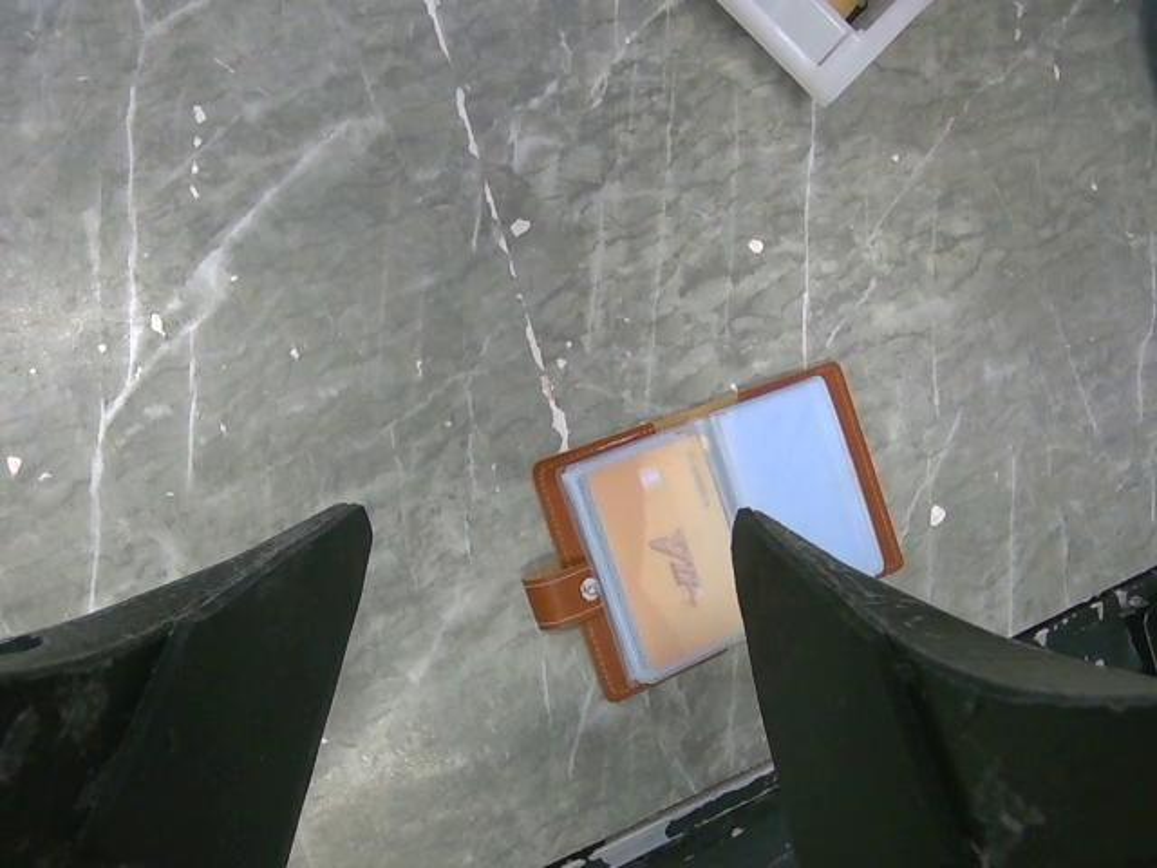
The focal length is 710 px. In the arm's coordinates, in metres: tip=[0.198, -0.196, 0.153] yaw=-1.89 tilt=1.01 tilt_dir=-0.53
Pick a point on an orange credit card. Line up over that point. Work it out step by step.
Orange credit card: pixel (664, 523)
Going straight down, the gripper lands at: (476, 523)
Offset right in the image ≈ 0.076 m
Offset up in the image ≈ -0.001 m
Image right, in the arm's axes = (cos(yaw), sin(yaw)) = (cos(-1.89), sin(-1.89)) = (-0.314, -0.949)
Image up, in the arm's axes = (-sin(yaw), cos(yaw)) = (0.949, -0.314)
Move = offset right × image right + offset up × image up = 0.076 × (-0.314, -0.949) + (-0.001) × (0.949, -0.314) = (-0.025, -0.072) m
Target = tip + move = (0.198, -0.196) + (-0.025, -0.072) = (0.173, -0.268) m
Length of the move = √((-0.025)² + (-0.072)²) = 0.076 m
Lined up to begin with (within 0.02 m)? 0.076 ≥ 0.02, so no
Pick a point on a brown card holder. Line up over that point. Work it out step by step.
Brown card holder: pixel (561, 592)
Going straight down, the gripper lands at: (476, 523)
Offset right in the image ≈ 0.031 m
Offset up in the image ≈ -0.028 m
Image right, in the arm's axes = (cos(yaw), sin(yaw)) = (cos(-1.89), sin(-1.89)) = (-0.314, -0.949)
Image up, in the arm's axes = (-sin(yaw), cos(yaw)) = (0.949, -0.314)
Move = offset right × image right + offset up × image up = 0.031 × (-0.314, -0.949) + (-0.028) × (0.949, -0.314) = (-0.036, -0.021) m
Target = tip + move = (0.198, -0.196) + (-0.036, -0.021) = (0.162, -0.217) m
Length of the move = √((-0.036)² + (-0.021)²) = 0.042 m
Lined up to begin with (within 0.02 m)? 0.042 ≥ 0.02, so no
